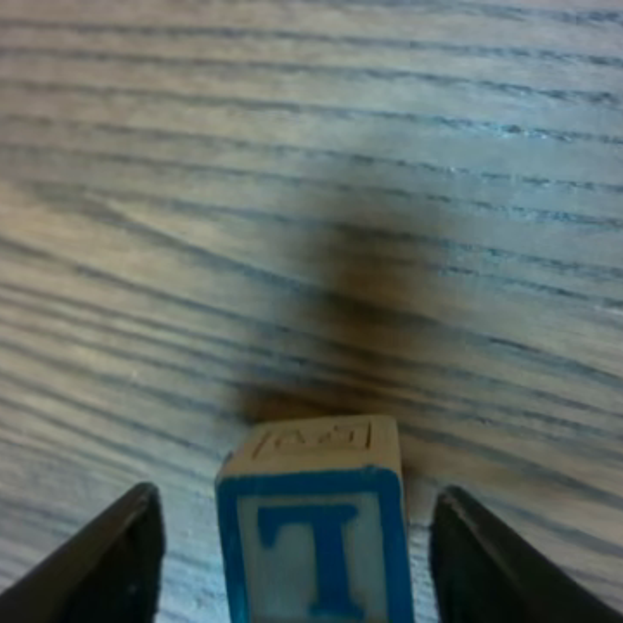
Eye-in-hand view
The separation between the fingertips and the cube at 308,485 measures 1.2 cm.
